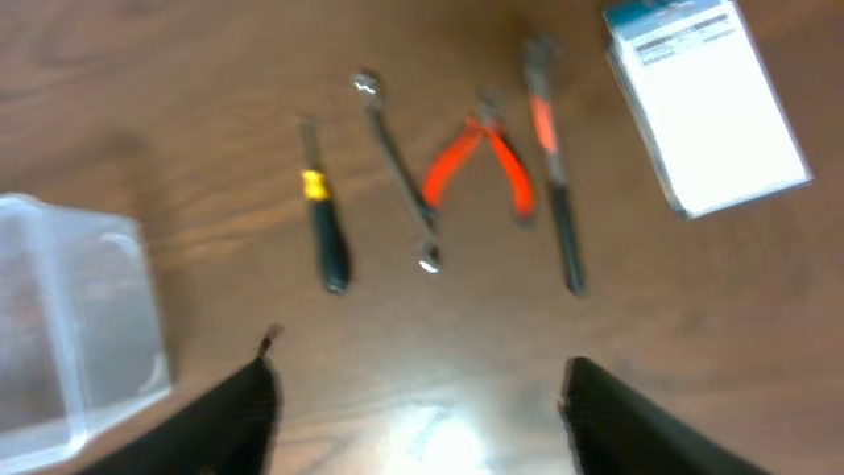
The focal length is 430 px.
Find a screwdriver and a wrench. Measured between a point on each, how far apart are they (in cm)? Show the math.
Screwdriver: at (332, 250), depth ≈ 33.9 cm
Wrench: at (364, 79), depth ≈ 34.5 cm
Difference in the image plane ≈ 13.9 cm
Depth difference = 34.5 - 33.9 = 0.6 cm
Total distance = sqrt(difference in the image plane^2 + depth difference^2) = sqrt(13.9^2 + 0.6^2) = 13.9 cm
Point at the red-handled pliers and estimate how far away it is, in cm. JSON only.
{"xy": [484, 127], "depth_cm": 32.7}
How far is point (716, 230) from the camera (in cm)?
29.7
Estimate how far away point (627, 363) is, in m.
0.306
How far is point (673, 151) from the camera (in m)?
0.282
